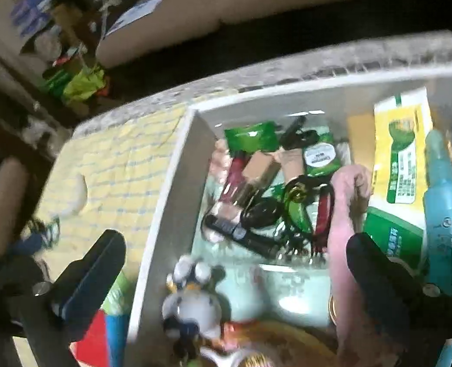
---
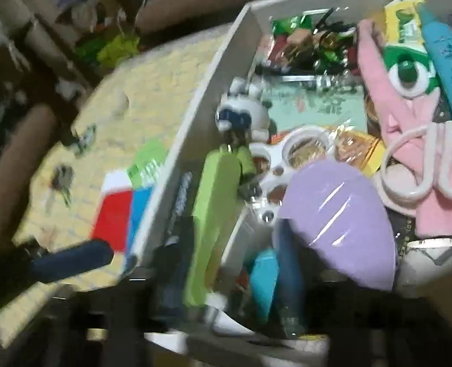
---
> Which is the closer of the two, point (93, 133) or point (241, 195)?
Point (241, 195)
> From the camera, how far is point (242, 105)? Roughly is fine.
About 0.22 meters
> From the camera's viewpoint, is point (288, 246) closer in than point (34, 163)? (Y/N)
Y
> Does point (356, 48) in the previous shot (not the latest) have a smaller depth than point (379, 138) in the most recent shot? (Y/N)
N
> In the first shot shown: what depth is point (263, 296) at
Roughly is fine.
About 0.21 meters
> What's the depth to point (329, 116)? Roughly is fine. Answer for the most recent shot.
About 0.23 meters
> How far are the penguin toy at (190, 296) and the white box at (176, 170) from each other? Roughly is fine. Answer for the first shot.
About 0.12 meters
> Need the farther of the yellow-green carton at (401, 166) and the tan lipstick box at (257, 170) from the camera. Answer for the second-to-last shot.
The tan lipstick box
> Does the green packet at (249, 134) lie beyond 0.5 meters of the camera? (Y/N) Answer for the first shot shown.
N
